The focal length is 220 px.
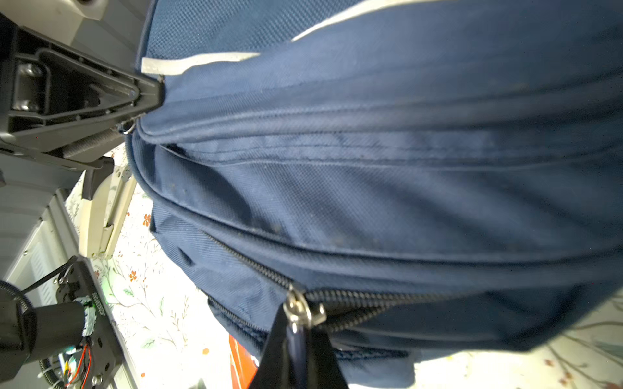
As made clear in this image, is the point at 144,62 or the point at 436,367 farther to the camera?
the point at 436,367

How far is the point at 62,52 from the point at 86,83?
18 mm

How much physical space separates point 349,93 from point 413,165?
0.028m

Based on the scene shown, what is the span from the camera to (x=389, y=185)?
6.7 cm

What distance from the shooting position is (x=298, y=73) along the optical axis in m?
0.077

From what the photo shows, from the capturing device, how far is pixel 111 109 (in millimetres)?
135

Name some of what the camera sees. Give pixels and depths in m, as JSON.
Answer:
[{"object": "silver slider", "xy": [303, 311], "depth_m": 0.074}, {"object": "zipper", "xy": [299, 336], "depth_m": 0.069}]

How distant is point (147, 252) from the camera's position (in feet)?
1.060

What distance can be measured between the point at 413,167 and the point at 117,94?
19.1 cm

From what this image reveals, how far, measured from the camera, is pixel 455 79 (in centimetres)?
5.8

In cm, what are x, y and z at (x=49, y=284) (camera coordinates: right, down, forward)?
(-45.3, 16.0, 39.3)

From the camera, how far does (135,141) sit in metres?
0.144

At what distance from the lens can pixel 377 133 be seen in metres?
0.065

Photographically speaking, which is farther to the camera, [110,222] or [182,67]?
[110,222]

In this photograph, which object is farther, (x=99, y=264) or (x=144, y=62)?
(x=99, y=264)

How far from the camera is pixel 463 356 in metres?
0.165

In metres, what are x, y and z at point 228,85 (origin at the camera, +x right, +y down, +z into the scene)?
(-0.033, -0.044, 0.100)
